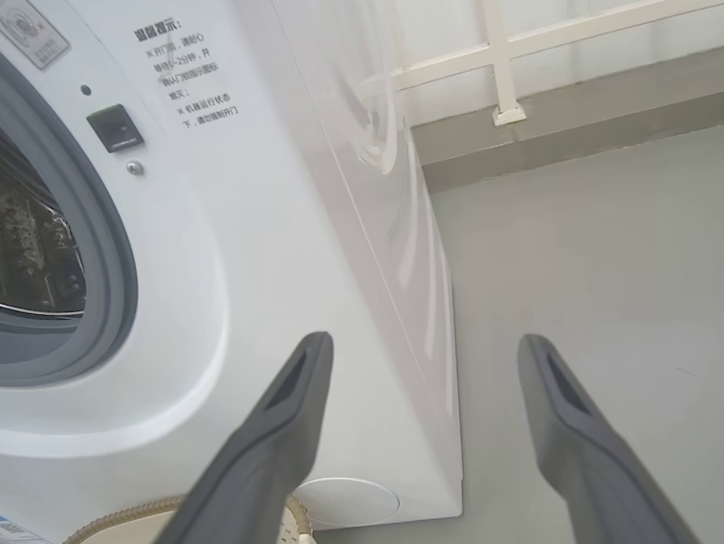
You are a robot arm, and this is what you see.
distance from camera to pixel (7, 314)?
18.5 in
Depth to the railing at (495, 51), please.
41.1 in
How far would I have to move to get from the railing at (495, 51) to pixel (546, 161) in a straight line?
10.4 in
Estimate the real-world distance between pixel (7, 314) and pixel (475, 536).
19.9 in
